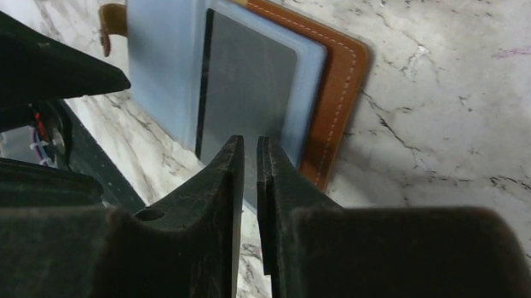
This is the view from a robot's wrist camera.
**Question:** If this photo were printed on clear film and viewed from the back, would the dark card near [246, 77] be on the left or right of the wallet near [344, 72]?
**Answer:** Right.

**Question:** To make the dark card near [246, 77] bump the wallet near [344, 72] by a sideways shove, should the shove go rightward or leftward, as the camera sees it?
**Answer:** Rightward.

